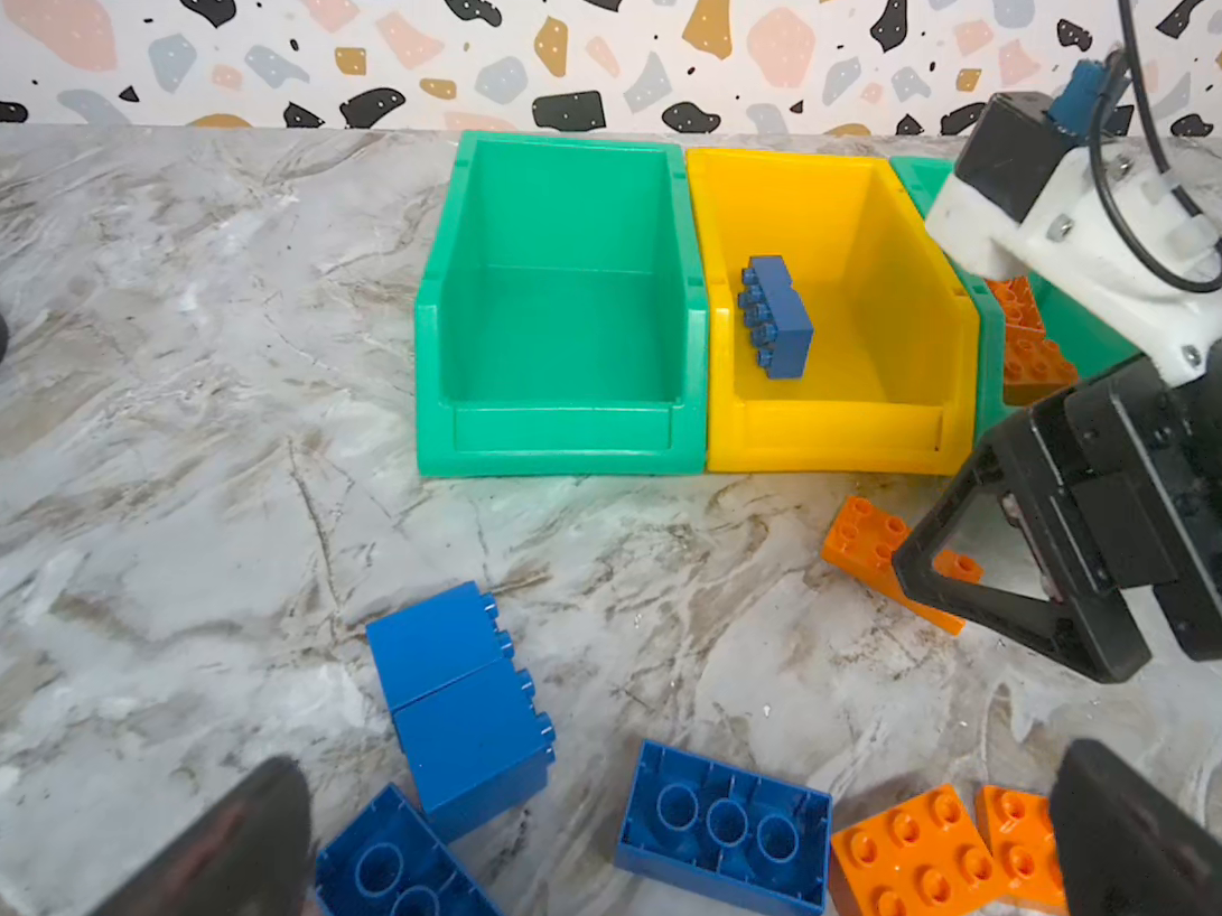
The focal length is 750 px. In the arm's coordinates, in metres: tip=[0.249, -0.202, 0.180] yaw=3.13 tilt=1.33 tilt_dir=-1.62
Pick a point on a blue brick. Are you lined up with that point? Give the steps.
Blue brick: at (472, 734)
Spot straight below the gripper: below the picture
Gap right in the picture ≈ -0.043 m
Gap up in the picture ≈ 0.066 m
Picture right, in the arm's axes = (cos(yaw), sin(yaw)) = (cos(3.13), sin(3.13)) = (-1.000, 0.012)
Picture up, in the arm's axes = (-sin(yaw), cos(yaw)) = (-0.012, -1.000)
Move = gap right × picture right + gap up × picture up = -0.043 × (-1.000, 0.012) + 0.066 × (-0.012, -1.000) = (0.042, -0.067) m
Target = tip + move = (0.249, -0.202) + (0.042, -0.067) = (0.291, -0.269) m
Distance to move = √(0.042² + (-0.067)²) = 0.079 m
Lined up (within 0.02 m)? 0.079 ≥ 0.02, so no
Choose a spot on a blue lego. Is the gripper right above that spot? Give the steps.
Blue lego: at (726, 831)
Spot straight below the gripper: below the picture
Gap right in the picture ≈ 0.038 m
Gap up in the picture ≈ 0.049 m
Picture right, in the arm's axes = (cos(yaw), sin(yaw)) = (cos(3.13), sin(3.13)) = (-1.000, 0.012)
Picture up, in the arm's axes = (-sin(yaw), cos(yaw)) = (-0.012, -1.000)
Move = gap right × picture right + gap up × picture up = 0.038 × (-1.000, 0.012) + 0.049 × (-0.012, -1.000) = (-0.039, -0.049) m
Target = tip + move = (0.249, -0.202) + (-0.039, -0.049) = (0.210, -0.251) m
Distance to move = √((-0.039)² + (-0.049)²) = 0.063 m
Lined up (within 0.02 m)? 0.063 ≥ 0.02, so no
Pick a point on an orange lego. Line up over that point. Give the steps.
Orange lego: at (920, 878)
Spot straight below the gripper: below the picture
Gap right in the picture ≈ 0.096 m
Gap up in the picture ≈ 0.037 m
Picture right, in the arm's axes = (cos(yaw), sin(yaw)) = (cos(3.13), sin(3.13)) = (-1.000, 0.012)
Picture up, in the arm's axes = (-sin(yaw), cos(yaw)) = (-0.012, -1.000)
Move = gap right × picture right + gap up × picture up = 0.096 × (-1.000, 0.012) + 0.037 × (-0.012, -1.000) = (-0.096, -0.036) m
Target = tip + move = (0.249, -0.202) + (-0.096, -0.036) = (0.153, -0.238) m
Distance to move = √((-0.096)² + (-0.036)²) = 0.103 m
Lined up before moving (within 0.02 m)? 0.103 ≥ 0.02, so no
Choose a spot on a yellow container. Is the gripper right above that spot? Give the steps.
Yellow container: at (875, 407)
Spot straight below the gripper: below the picture
Gap right in the picture ≈ 0.106 m
Gap up in the picture ≈ 0.200 m
Picture right, in the arm's axes = (cos(yaw), sin(yaw)) = (cos(3.13), sin(3.13)) = (-1.000, 0.012)
Picture up, in the arm's axes = (-sin(yaw), cos(yaw)) = (-0.012, -1.000)
Move = gap right × picture right + gap up × picture up = 0.106 × (-1.000, 0.012) + 0.200 × (-0.012, -1.000) = (-0.108, -0.199) m
Target = tip + move = (0.249, -0.202) + (-0.108, -0.199) = (0.141, -0.401) m
Distance to move = √((-0.108)² + (-0.199)²) = 0.226 m
Lined up (within 0.02 m)? 0.226 ≥ 0.02, so no
